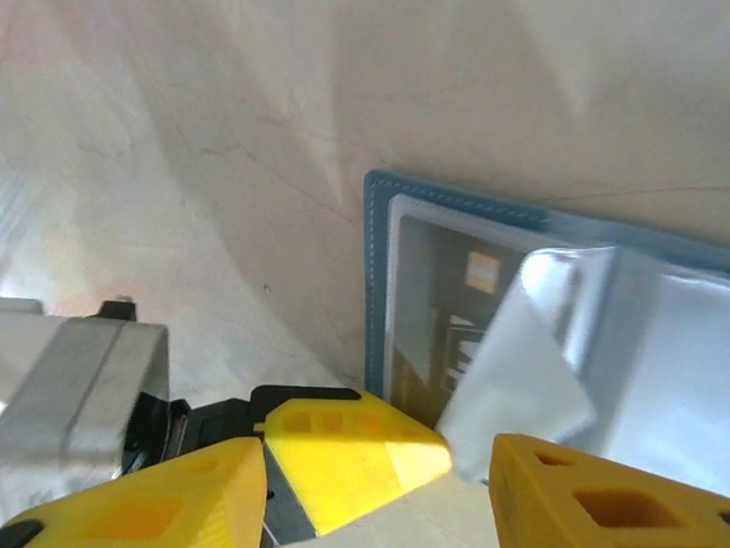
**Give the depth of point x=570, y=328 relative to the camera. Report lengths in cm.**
Close to 13.2 cm.

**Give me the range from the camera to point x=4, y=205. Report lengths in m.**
Somewhere near 0.392 m.

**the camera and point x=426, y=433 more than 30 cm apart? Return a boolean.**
false

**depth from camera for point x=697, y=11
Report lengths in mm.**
Maybe 102 mm.

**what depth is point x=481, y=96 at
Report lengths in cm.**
13.6 cm, roughly.

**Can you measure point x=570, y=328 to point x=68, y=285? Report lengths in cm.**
It's about 35.4 cm.

